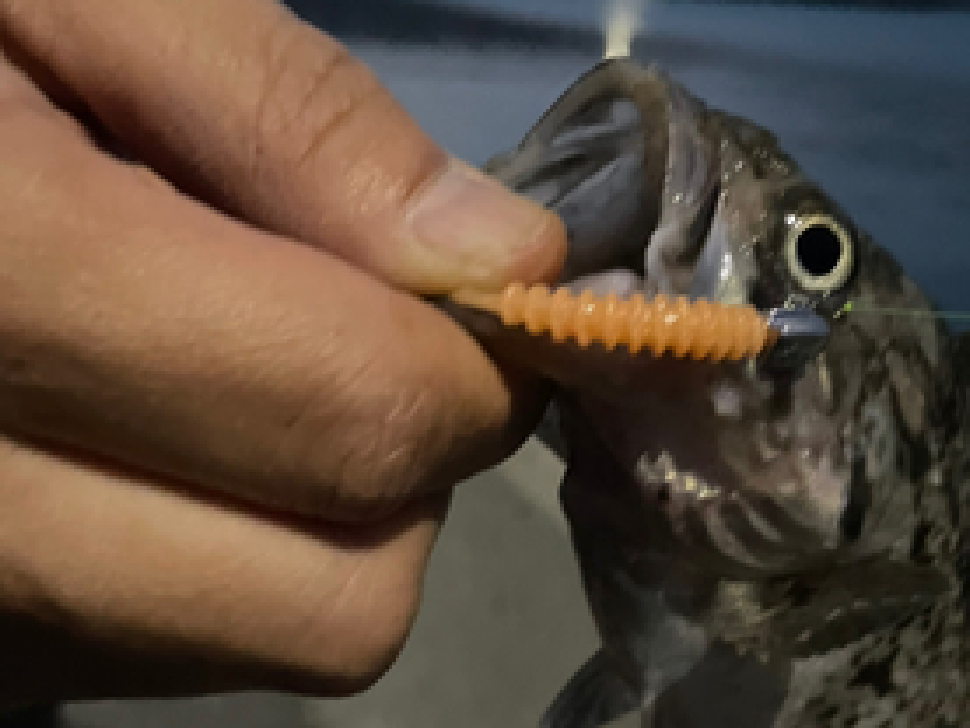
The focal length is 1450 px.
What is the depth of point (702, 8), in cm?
22.2
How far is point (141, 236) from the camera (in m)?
0.154
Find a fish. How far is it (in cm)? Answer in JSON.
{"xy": [796, 596], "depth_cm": 20.8}
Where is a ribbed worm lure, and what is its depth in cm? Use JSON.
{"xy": [635, 323], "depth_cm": 15.1}
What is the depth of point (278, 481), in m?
0.166
